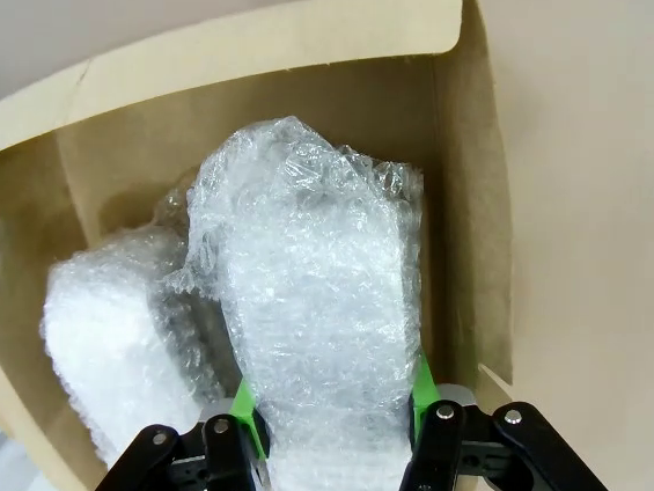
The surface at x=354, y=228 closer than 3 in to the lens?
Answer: Nope
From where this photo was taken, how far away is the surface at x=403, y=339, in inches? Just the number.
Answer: 4.5
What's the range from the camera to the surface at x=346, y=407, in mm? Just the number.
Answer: 121
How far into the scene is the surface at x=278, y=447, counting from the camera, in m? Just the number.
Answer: 0.127
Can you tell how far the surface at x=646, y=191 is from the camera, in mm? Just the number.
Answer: 158
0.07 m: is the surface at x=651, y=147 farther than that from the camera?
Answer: Yep
